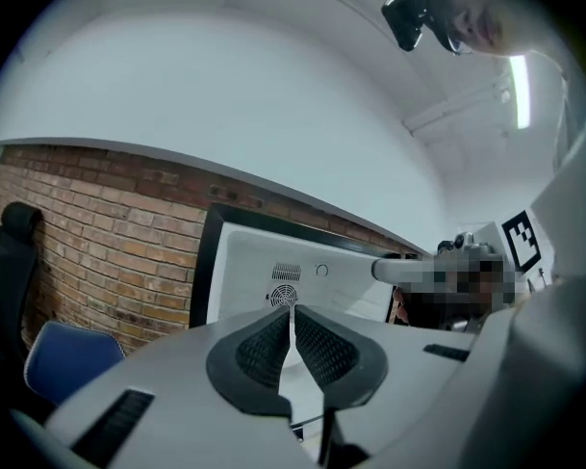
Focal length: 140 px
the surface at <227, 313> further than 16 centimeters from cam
Yes.
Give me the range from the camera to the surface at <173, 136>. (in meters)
Around 0.342 meters.
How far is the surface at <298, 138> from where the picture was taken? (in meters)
Around 0.546 meters.
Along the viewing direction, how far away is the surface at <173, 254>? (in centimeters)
Around 44.5 centimeters.
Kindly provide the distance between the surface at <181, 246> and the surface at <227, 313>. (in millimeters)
Around 319 millimeters.
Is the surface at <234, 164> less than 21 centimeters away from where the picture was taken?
No.
